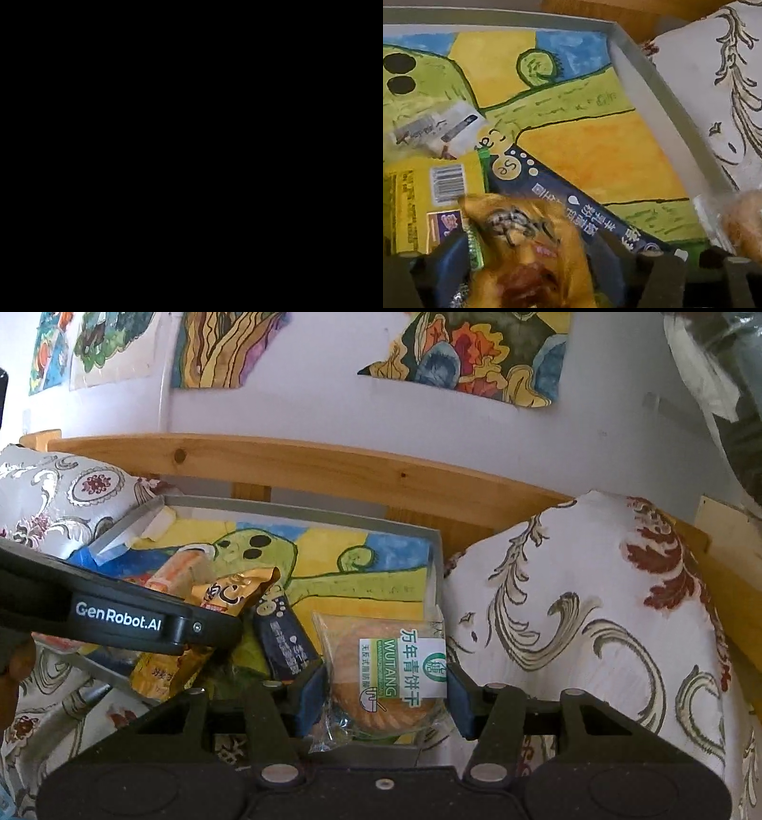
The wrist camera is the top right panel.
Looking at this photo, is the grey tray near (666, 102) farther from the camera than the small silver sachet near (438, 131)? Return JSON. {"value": true}
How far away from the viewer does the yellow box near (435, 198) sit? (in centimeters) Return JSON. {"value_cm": 18.2}
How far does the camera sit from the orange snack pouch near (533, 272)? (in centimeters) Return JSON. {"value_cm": 13.2}
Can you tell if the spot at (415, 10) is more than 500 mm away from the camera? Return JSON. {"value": false}
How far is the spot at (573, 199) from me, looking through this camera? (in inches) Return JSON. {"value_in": 8.7}
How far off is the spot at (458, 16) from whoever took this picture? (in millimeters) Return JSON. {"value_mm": 289}
